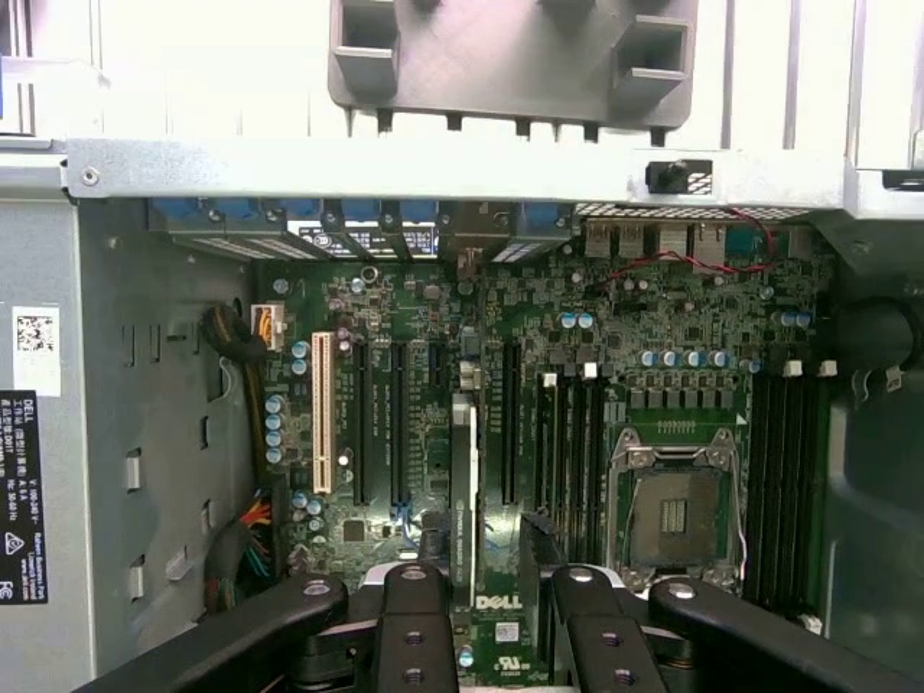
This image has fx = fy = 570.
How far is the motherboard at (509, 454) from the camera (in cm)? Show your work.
Physical span ≈ 27.4 cm
Edges: (266, 473), (750, 437)
Span in the image = √((750 − 266)² + (473 − 437)²) = 485 px
Depth = focal length × physical span / span in the image = 570 × 27.4 / 485 = 32.2 cm
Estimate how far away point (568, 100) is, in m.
0.323
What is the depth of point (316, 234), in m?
0.214
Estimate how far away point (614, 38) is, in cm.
32.2
